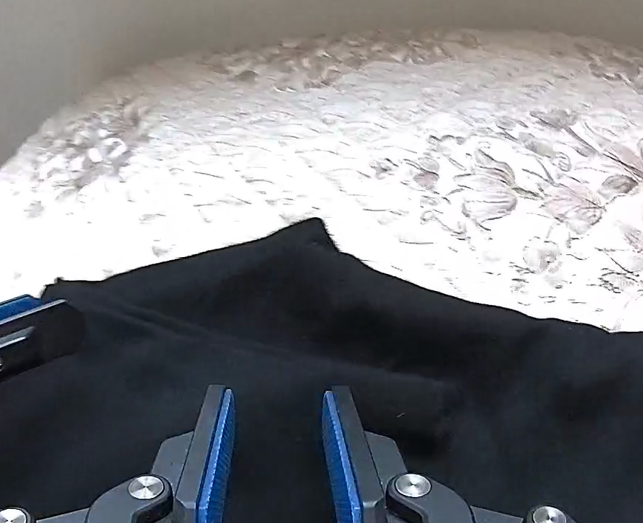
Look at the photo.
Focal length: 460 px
Judging by depth only, is point column 213, row 228 nearer to the viewer than point column 551, row 212? Answer yes or no.
Answer: no
Depth to point column 635, row 97, please. Give it in centimeters.
Answer: 22.8 centimeters
Looking at this photo, what's the depth of point column 80, row 356? Give it in centimeters.
Answer: 16.5 centimeters
Please tell me the depth of point column 66, row 182 as seen from the camera. Give it in centimeters.
Answer: 28.8 centimeters
Point column 358, row 442 — depth? Give it in centimeters.
Answer: 9.5 centimeters
Say the depth of point column 167, row 354. Give it in centimeters.
Answer: 15.9 centimeters
Now find how far point column 213, row 228 is from point column 358, row 442. Give it in centimeters.
Answer: 14.3 centimeters
